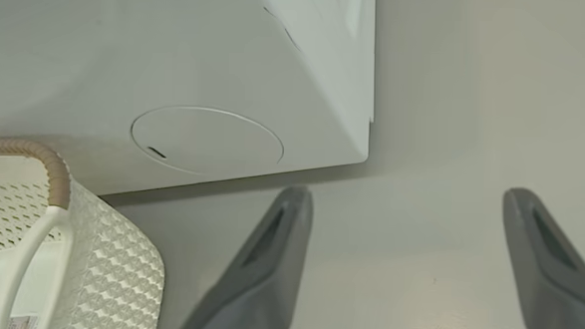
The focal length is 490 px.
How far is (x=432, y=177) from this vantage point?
1.368ft

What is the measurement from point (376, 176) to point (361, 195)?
2.3 centimetres

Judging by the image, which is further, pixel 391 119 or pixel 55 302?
pixel 391 119

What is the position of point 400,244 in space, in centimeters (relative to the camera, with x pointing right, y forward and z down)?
(8.7, 39.6, 6.6)

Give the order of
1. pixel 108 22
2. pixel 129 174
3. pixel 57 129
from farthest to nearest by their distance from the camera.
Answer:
pixel 129 174, pixel 57 129, pixel 108 22

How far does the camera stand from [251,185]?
48.6 centimetres

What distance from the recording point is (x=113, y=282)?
0.38 metres

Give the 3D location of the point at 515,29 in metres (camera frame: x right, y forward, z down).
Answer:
(0.220, 0.467, -0.137)

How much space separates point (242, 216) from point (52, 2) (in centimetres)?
23.9

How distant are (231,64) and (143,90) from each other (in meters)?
0.07

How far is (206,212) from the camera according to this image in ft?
1.61

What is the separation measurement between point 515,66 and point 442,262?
20.8cm

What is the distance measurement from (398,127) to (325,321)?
0.19 meters

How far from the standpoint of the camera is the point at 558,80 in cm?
41.6

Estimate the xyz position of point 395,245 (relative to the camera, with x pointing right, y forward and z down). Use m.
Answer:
(0.083, 0.396, 0.067)

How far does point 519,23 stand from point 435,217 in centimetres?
22.9

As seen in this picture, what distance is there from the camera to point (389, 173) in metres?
0.44

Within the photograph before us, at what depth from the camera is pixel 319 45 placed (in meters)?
0.34

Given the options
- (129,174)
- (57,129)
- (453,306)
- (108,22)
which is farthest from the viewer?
(129,174)

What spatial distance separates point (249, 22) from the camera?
0.29 metres

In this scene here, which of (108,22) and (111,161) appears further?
(111,161)

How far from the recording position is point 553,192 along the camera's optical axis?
0.36 metres

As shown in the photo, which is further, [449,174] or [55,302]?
[449,174]
